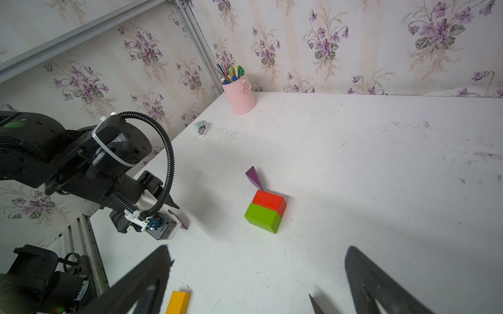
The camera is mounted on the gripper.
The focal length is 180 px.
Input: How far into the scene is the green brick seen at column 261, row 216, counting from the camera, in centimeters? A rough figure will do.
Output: 33 cm
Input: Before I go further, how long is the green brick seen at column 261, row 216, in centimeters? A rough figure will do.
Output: 7 cm
